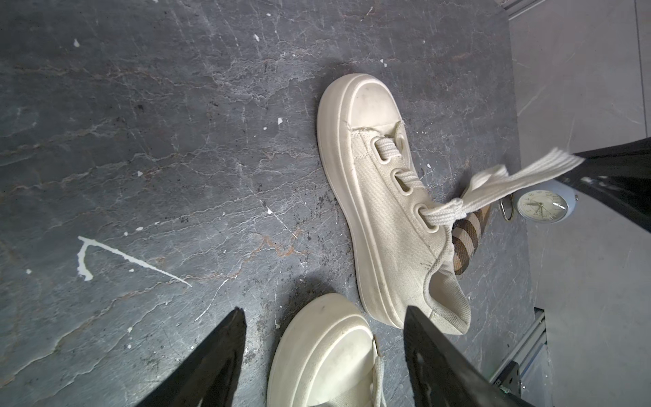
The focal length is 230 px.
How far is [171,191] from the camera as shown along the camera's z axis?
161mm

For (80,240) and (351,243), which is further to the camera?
(351,243)

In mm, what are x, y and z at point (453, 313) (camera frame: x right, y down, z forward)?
(117, 102, 207)

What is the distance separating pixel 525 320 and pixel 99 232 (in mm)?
749

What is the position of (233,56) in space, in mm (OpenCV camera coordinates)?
(-76, -107, 189)

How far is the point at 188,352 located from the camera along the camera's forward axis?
0.16m

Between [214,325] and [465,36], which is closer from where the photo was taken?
[214,325]

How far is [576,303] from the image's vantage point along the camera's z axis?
0.54m

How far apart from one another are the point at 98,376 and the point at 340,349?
0.502 feet

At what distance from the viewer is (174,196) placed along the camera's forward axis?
0.16m

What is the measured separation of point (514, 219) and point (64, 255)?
2.278ft

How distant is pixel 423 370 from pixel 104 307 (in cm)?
18.1

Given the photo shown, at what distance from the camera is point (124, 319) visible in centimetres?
14.5

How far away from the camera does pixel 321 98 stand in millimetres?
230

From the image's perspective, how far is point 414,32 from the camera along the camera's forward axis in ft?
1.08

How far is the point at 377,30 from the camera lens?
0.29 meters
